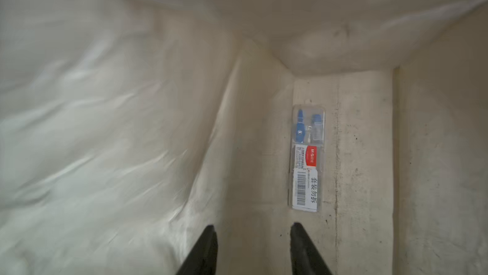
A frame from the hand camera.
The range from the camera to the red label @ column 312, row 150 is 264 mm.
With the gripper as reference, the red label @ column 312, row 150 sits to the right.
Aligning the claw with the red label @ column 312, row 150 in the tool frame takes 70 mm to the right and 59 mm down.
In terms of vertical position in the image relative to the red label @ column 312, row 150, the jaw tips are further down.
